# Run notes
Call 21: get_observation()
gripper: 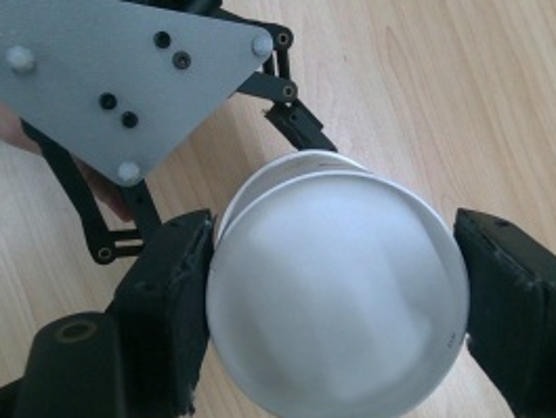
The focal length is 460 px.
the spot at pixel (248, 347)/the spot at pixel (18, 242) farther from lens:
the spot at pixel (18, 242)
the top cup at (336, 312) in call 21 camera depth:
8.8 centimetres
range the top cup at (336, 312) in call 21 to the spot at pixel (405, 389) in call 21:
2.1 centimetres
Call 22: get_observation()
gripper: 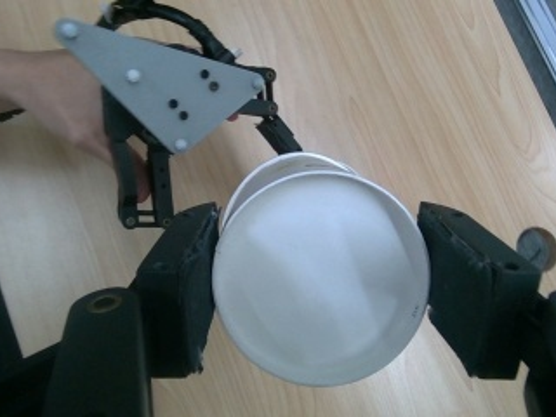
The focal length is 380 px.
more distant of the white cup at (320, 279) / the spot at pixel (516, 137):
the spot at pixel (516, 137)
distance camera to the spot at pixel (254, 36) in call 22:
40.5 centimetres
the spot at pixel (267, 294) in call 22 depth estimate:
8.9 centimetres
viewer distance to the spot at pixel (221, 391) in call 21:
31.5 centimetres
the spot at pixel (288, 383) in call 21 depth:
8.9 centimetres
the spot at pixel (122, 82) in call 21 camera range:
13.0 centimetres
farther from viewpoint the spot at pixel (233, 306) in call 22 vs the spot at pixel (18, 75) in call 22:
the spot at pixel (18, 75) in call 22
